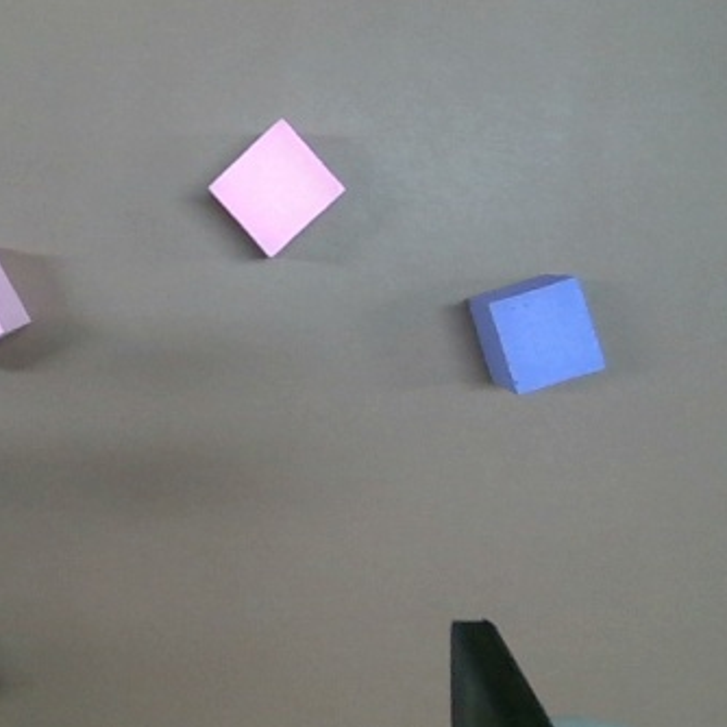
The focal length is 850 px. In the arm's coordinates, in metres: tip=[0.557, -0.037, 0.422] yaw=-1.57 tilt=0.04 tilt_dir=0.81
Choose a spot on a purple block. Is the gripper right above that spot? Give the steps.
Purple block: at (534, 325)
Going straight down, the gripper lands at: (258, 360)
Gap right in the picture ≈ 0.172 m
Gap up in the picture ≈ 0.027 m
Picture right, in the arm's axes = (cos(yaw), sin(yaw)) = (cos(-1.57), sin(-1.57)) = (0.001, -1.000)
Picture up, in the arm's axes = (-sin(yaw), cos(yaw)) = (1.000, 0.001)
Move = gap right × picture right + gap up × picture up = 0.172 × (0.001, -1.000) + 0.027 × (1.000, 0.001) = (0.027, -0.172) m
Goal = tip + move = (0.557, -0.037) + (0.027, -0.172) = (0.584, -0.209) m
Length of the move = √(0.027² + (-0.172)²) = 0.174 m
Lined up (within 0.02 m)? 0.174 ≥ 0.02, so no
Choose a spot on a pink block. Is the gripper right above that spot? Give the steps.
Pink block: at (279, 188)
Going straight down, the gripper lands at: (258, 360)
Gap right in the picture ≈ 0.016 m
Gap up in the picture ≈ 0.113 m
Picture right, in the arm's axes = (cos(yaw), sin(yaw)) = (cos(-1.57), sin(-1.57)) = (0.001, -1.000)
Picture up, in the arm's axes = (-sin(yaw), cos(yaw)) = (1.000, 0.001)
Move = gap right × picture right + gap up × picture up = 0.016 × (0.001, -1.000) + 0.113 × (1.000, 0.001) = (0.113, -0.016) m
Goal = tip + move = (0.557, -0.037) + (0.113, -0.016) = (0.670, -0.053) m
Length of the move = √(0.113² + (-0.016)²) = 0.114 m
Lined up (within 0.02 m)? 0.114 ≥ 0.02, so no
